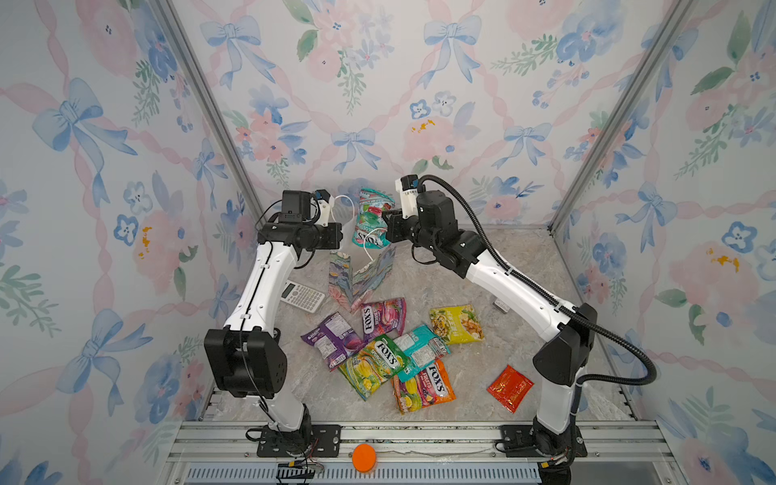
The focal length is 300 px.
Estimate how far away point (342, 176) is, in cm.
108.9
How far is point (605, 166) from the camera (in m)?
0.985
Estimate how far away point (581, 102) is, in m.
0.890
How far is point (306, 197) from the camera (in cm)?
65.8
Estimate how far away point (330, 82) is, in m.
0.853
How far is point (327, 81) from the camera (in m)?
0.851
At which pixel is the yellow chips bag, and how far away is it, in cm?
(458, 324), 94.1 cm
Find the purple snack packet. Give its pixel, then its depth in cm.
(335, 339), 89.1 cm
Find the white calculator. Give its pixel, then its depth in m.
(297, 295), 1.008 m
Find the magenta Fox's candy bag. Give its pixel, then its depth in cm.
(385, 317), 92.7 cm
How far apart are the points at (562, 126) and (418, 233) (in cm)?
67.6
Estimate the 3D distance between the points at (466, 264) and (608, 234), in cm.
70.0
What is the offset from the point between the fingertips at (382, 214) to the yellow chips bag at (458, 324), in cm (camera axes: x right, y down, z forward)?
23.0, 31.7, 18.0
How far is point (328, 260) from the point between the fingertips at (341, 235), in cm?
7.8
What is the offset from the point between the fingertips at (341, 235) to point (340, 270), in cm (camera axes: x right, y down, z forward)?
-0.7, 9.9, 1.8
